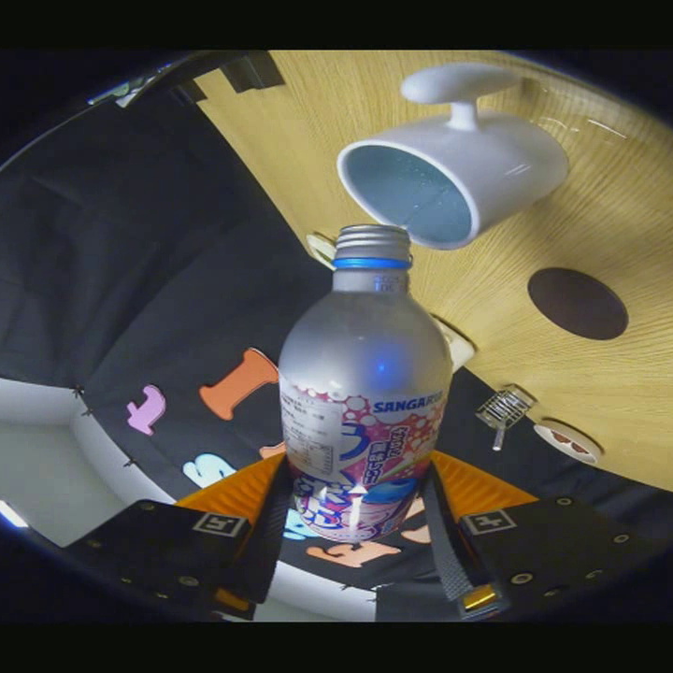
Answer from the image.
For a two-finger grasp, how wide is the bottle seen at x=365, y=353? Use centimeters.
5.8 centimeters.

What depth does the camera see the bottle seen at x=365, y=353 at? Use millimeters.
90 millimeters.

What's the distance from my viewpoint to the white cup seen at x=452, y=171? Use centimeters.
8.5 centimeters.

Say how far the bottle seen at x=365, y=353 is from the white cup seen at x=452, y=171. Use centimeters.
8.0 centimeters.

